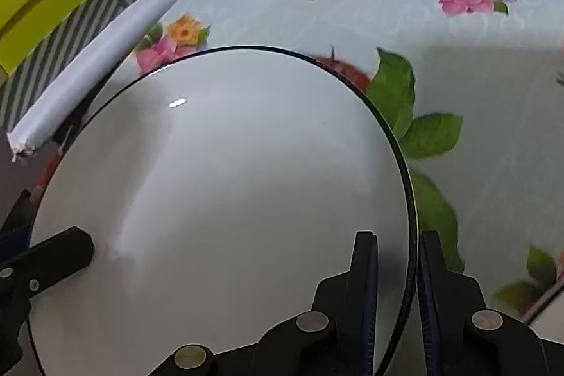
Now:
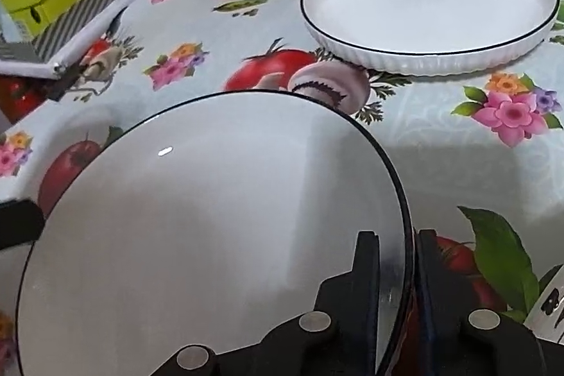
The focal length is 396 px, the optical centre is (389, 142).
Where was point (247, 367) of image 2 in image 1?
on the gripper
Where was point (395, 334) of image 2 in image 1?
on the gripper
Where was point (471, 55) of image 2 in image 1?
out of view
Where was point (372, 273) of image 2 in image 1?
on the gripper
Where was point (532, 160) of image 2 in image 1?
out of view
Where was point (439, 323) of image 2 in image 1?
on the gripper
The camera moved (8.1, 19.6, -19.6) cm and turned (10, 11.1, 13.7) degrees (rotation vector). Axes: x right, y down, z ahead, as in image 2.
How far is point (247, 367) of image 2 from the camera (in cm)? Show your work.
Same point in image 1: it moves with the camera, so can't triangulate
Depth by eye ≈ 6.7 cm
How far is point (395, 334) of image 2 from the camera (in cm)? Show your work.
Same point in image 1: it moves with the camera, so can't triangulate
Depth by eye ≈ 10.3 cm
